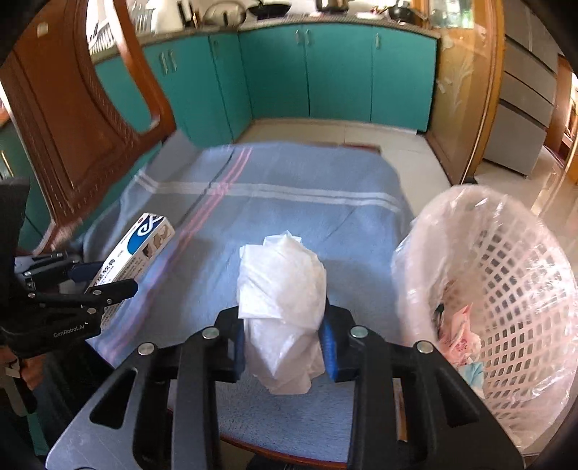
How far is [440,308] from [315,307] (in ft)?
0.978

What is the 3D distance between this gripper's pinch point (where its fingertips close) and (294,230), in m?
0.112

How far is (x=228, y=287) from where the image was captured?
198 millimetres

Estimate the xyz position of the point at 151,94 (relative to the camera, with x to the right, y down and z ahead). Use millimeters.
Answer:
(-261, -271, 308)

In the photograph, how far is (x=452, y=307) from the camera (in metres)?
0.265

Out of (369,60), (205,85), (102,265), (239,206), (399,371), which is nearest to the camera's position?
(399,371)

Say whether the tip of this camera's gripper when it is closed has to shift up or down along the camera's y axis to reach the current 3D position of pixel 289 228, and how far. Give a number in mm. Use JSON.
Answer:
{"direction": "up", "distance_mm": 43}

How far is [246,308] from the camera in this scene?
0.094m

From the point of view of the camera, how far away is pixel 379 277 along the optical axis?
0.179 meters

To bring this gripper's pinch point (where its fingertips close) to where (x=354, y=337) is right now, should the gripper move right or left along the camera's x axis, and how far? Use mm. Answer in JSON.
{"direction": "right", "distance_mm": 24}

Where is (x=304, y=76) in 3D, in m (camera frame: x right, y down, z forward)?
(0.120, -1.015, 1.162)

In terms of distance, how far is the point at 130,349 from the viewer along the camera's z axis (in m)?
0.155

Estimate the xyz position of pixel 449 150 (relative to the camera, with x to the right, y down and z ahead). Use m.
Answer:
(0.908, -0.465, 0.920)

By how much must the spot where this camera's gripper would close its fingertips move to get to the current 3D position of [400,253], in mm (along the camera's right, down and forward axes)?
(93, -21, 36)

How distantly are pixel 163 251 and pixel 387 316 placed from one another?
0.811 ft

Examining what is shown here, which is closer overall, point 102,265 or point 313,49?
point 102,265

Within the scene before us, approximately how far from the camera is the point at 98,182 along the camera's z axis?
240 millimetres

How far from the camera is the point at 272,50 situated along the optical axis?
3.454ft

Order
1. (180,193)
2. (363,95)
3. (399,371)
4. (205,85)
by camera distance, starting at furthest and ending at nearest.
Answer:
(363,95) > (205,85) > (180,193) > (399,371)

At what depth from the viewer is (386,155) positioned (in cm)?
110.4

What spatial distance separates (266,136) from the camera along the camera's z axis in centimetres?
134.5

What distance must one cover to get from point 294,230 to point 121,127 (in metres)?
0.332

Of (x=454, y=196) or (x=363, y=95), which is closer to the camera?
(x=454, y=196)

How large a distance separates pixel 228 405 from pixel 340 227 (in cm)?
19.5

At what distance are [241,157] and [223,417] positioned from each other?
1.135 ft

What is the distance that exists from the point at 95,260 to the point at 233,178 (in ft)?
0.838
